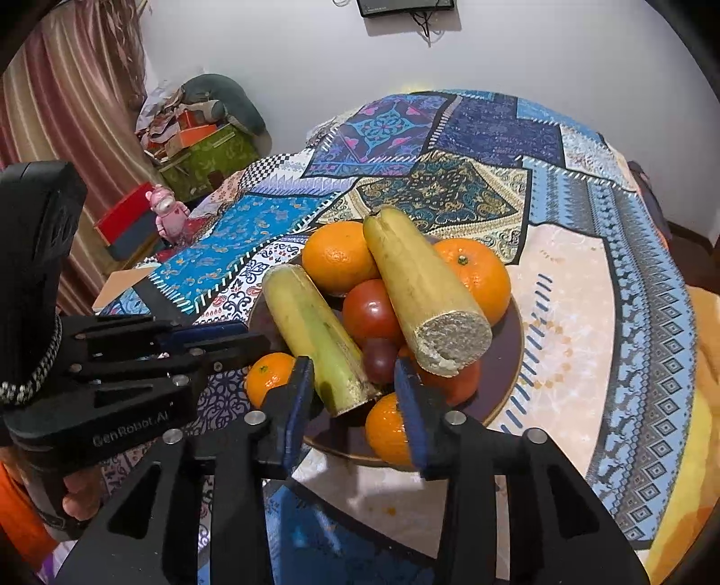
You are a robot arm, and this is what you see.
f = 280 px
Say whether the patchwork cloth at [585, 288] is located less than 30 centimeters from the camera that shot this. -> yes
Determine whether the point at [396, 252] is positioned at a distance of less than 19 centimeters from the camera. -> yes
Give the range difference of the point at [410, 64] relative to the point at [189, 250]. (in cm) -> about 54 centimeters
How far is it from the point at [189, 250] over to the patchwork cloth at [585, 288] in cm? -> about 45 centimeters
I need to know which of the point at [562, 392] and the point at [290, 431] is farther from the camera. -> the point at [562, 392]
